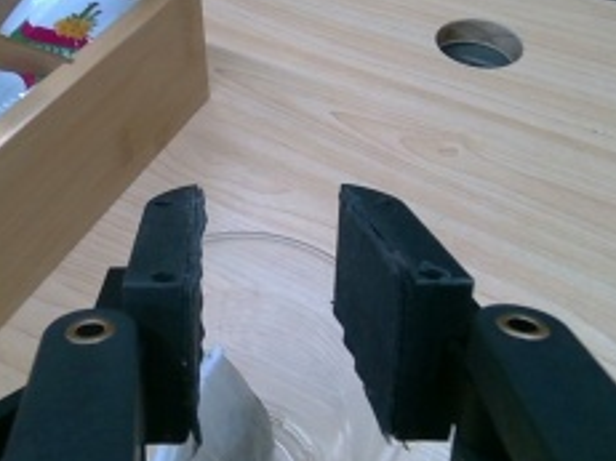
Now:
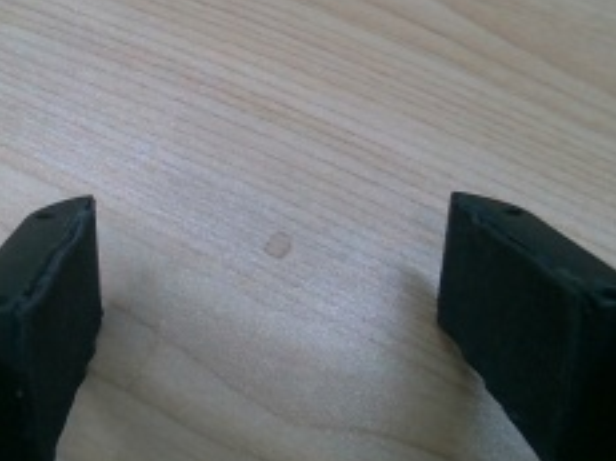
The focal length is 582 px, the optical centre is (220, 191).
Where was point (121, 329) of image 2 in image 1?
out of view
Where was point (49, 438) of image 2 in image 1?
on the gripper
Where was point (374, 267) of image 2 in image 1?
out of view
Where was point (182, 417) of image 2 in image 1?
out of view
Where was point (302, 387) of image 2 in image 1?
out of view
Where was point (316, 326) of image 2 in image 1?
out of view
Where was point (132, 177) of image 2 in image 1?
out of view
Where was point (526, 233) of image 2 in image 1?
on the gripper
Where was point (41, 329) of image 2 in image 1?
on the gripper
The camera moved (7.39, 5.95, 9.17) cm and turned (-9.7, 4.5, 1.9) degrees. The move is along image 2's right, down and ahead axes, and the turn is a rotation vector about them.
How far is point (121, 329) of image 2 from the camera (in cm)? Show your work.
Match in image 1: out of view, so can't triangulate
Depth ≈ 10.5 cm
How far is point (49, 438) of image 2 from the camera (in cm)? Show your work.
Match in image 1: it moves with the camera, so can't triangulate
Depth ≈ 6.8 cm
